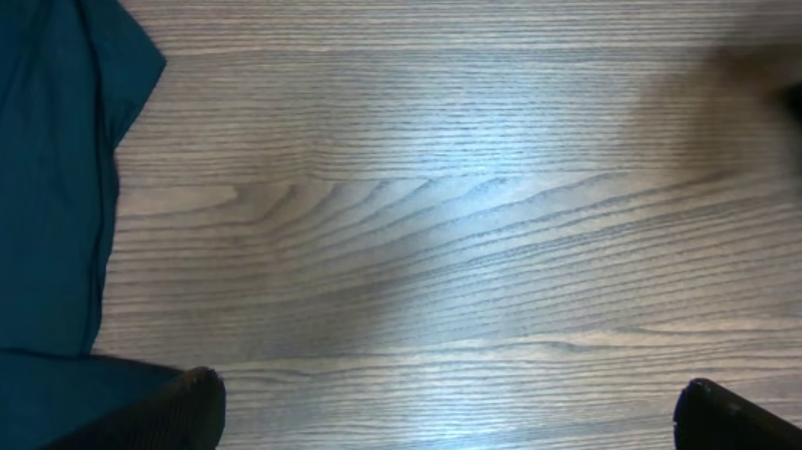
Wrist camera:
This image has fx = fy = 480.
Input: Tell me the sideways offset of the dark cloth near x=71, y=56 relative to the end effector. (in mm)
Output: left 228 millimeters
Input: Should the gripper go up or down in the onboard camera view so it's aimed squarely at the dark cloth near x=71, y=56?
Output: up
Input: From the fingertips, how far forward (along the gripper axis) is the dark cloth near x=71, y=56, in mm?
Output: 227 millimeters
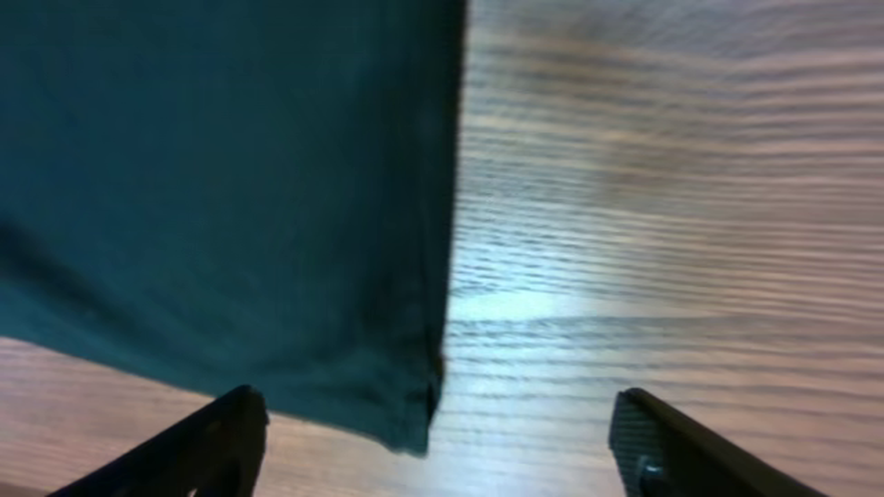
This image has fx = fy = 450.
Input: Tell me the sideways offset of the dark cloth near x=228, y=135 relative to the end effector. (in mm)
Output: left 66 millimeters
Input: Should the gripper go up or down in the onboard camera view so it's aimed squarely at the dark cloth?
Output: up
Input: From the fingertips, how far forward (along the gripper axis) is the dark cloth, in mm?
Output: 70 millimeters
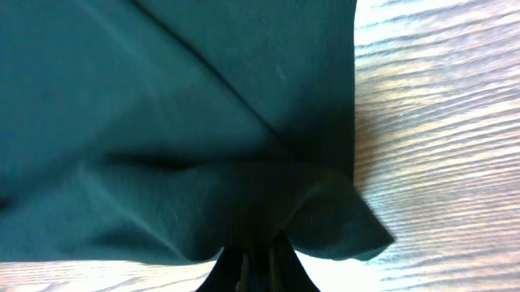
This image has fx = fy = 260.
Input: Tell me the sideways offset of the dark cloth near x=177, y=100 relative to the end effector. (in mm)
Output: left 51 millimeters
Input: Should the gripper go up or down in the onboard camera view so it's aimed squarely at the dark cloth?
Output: up
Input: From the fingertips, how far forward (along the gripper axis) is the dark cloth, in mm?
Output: 90 millimeters
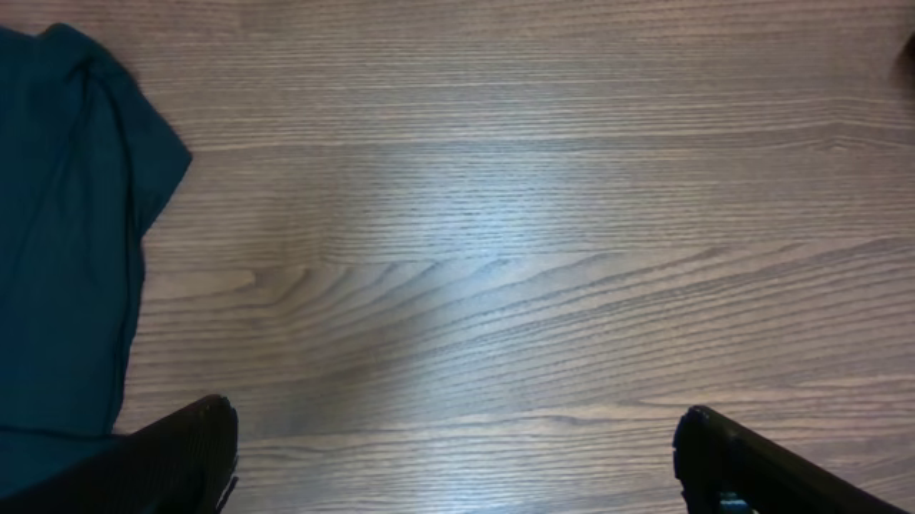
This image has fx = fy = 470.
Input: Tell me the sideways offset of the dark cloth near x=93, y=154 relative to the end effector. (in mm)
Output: left 237 millimeters
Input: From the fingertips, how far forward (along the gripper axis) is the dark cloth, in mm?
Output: 225 millimeters
